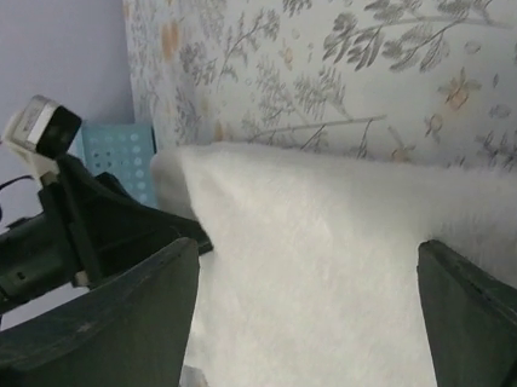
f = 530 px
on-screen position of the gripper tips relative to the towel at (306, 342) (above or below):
Above.
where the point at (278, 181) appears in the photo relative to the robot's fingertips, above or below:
Above.
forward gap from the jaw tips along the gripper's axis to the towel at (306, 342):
23 millimetres.
